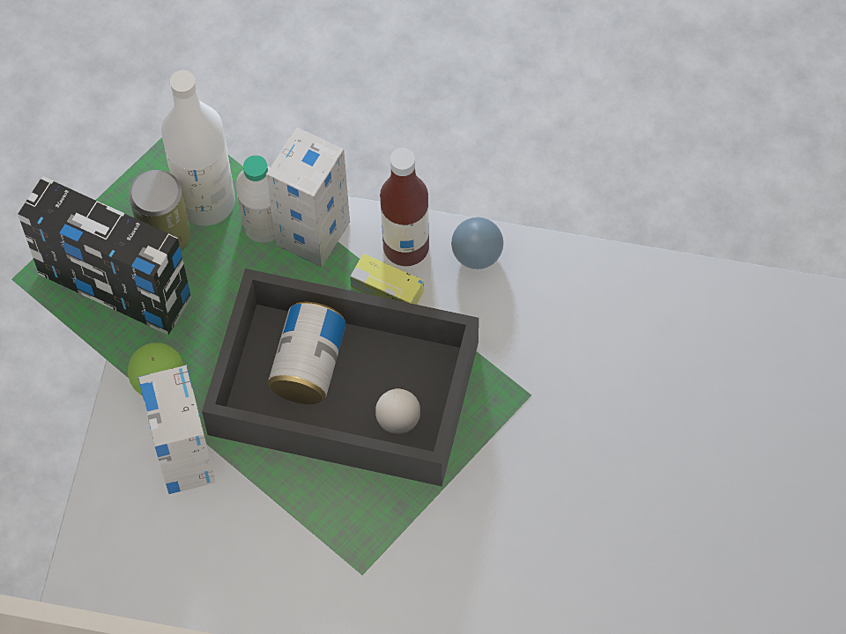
### Is it more than 23 feet from the camera to the spot at pixel <216, 324>?
no

### The box at <106, 254> closer than 13 feet to the lens?
yes

### Estimate how far the box at <106, 254> lies from the bottle at <197, 153> in the physical scene. Report lengths in feet.
approximately 0.6 feet

### Compute the depth of the bottle at <197, 153> in camera coordinates. Report lengths in feet.
approximately 9.7 feet

### Find out if the spot at pixel <434, 133> is farther than 7.7 feet from the camera
yes

### I want to know how far the spot at pixel <183, 224> is from the camera. Report lengths in feet.
approximately 10.1 feet

### depth of the spot at pixel <241, 155>
Report lengths in feet.
approximately 13.5 feet

### Is it more than 5 feet from the camera to the spot at pixel <220, 136>?
yes

